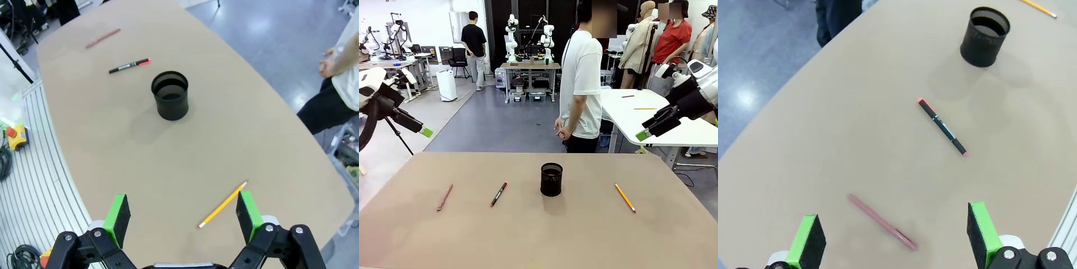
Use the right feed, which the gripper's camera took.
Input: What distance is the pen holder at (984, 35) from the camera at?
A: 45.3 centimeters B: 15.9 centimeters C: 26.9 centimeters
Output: A
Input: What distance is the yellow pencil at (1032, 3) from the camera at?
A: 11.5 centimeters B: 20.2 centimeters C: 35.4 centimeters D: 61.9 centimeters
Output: D
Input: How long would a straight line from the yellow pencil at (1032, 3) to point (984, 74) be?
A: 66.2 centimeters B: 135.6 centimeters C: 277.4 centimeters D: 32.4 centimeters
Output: D
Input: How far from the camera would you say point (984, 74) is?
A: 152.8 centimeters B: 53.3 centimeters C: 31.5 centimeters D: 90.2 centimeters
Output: B
